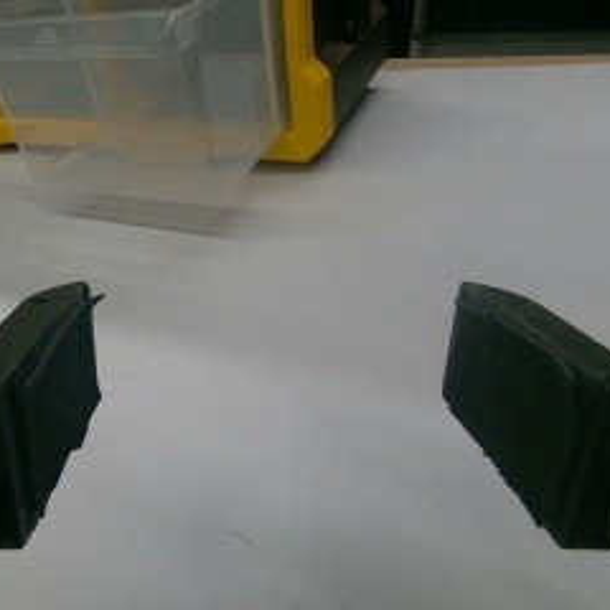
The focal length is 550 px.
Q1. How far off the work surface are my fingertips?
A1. 6.1 centimetres

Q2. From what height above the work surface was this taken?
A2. 13.9 centimetres

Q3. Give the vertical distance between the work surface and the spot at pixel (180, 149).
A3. 4.8 centimetres

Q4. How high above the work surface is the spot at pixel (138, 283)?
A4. 0.0 centimetres

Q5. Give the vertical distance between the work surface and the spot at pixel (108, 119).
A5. 6.0 centimetres

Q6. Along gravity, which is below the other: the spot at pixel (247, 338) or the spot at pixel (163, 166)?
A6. the spot at pixel (247, 338)

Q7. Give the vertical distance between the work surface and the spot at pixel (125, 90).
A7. 7.3 centimetres

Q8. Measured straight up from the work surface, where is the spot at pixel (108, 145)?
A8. 4.8 centimetres

